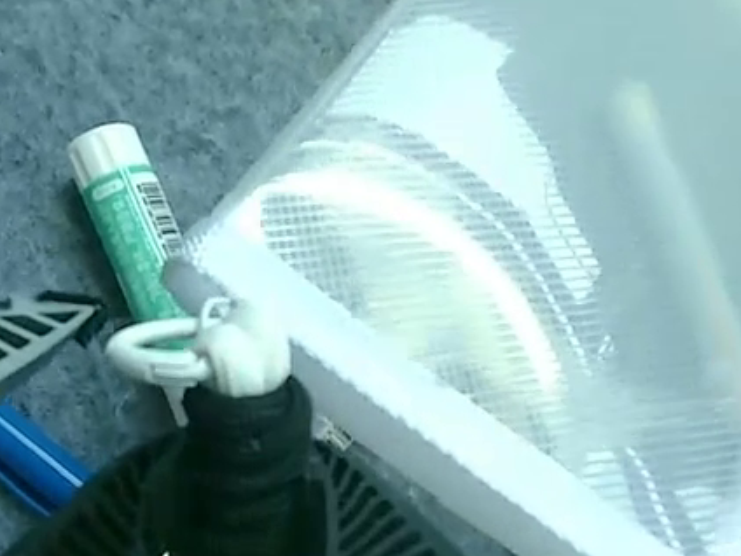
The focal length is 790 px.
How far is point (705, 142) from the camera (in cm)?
21.5
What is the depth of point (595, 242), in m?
0.211
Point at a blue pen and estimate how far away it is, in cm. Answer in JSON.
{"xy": [35, 469], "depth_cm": 19.3}
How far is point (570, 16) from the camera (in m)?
0.220
